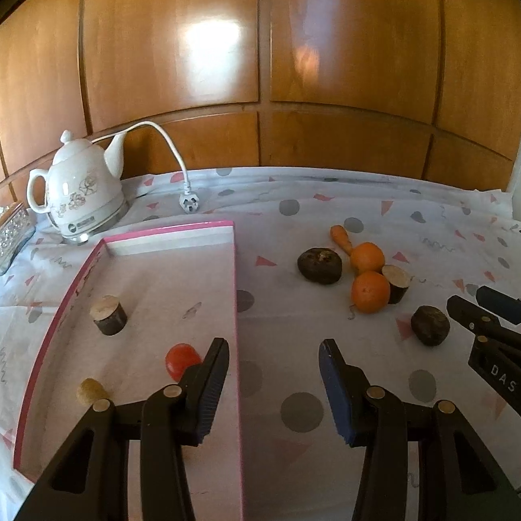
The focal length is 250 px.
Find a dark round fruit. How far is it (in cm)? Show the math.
Location: (320, 264)
Opposite edges: (297, 266), (341, 266)
Apparent size = 341 − 297 = 44 px
Physical size ≈ 4.6 cm
Distance from the camera = focal length × physical size / apparent size = 250 × 4.6 / 44 = 26.1 cm
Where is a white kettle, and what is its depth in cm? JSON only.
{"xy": [86, 202], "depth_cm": 30.4}
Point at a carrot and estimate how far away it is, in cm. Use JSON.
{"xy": [338, 233], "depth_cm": 31.1}
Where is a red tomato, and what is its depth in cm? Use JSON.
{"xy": [182, 354], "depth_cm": 15.9}
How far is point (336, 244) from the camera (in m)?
0.314
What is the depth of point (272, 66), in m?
0.329
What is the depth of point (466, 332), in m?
0.204
